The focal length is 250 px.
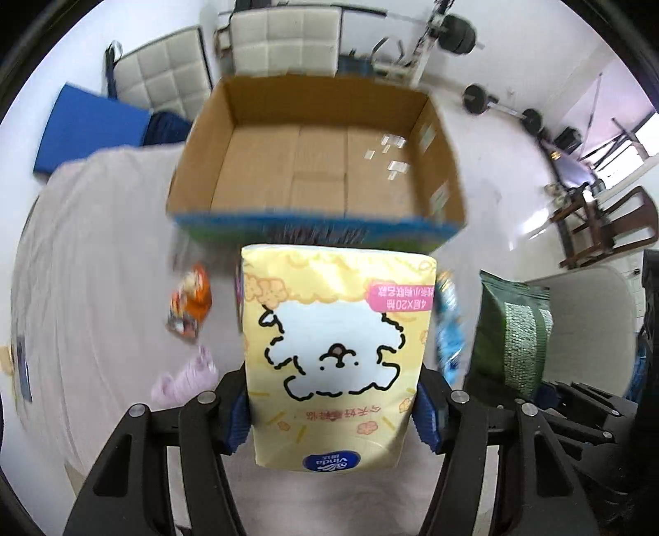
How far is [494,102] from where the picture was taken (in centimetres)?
150.3

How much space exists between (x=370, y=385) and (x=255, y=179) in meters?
0.30

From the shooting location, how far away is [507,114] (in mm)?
1587

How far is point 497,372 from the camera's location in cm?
11.8

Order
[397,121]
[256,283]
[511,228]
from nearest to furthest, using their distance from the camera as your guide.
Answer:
[256,283] < [397,121] < [511,228]

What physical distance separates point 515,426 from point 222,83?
1.442ft

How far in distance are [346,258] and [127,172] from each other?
1.472 feet

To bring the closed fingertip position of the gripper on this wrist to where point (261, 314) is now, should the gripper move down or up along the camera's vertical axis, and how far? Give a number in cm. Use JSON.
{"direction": "up", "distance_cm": 2.4}

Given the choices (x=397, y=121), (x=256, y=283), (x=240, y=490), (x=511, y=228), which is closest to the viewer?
(x=256, y=283)

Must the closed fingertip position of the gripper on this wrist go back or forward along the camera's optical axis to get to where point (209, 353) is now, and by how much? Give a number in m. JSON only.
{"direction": "forward", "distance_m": 0.116}

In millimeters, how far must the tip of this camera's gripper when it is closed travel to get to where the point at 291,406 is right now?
51

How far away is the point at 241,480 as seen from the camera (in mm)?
208

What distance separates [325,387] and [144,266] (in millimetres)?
305

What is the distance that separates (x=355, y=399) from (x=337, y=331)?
0.090 ft

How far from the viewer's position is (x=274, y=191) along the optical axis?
0.991 ft

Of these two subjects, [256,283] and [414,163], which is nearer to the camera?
[256,283]

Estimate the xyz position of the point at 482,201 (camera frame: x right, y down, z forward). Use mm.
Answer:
(245, -127, 343)

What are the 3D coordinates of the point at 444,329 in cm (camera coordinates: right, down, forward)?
(13.7, 5.9, 28.0)

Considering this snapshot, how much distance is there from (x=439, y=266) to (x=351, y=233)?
14.5 centimetres

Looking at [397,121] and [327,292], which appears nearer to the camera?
[327,292]

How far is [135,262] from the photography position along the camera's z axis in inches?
10.37

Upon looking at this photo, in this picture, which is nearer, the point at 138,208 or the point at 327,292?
the point at 327,292

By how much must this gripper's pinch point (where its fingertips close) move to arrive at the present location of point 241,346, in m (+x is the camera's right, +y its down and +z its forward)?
(-0.095, 0.036, 0.123)

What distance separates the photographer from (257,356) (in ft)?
0.26

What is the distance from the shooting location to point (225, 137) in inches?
12.61

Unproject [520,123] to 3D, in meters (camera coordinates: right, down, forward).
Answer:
(1.877, -1.546, 1.613)

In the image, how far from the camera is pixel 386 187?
0.32 metres
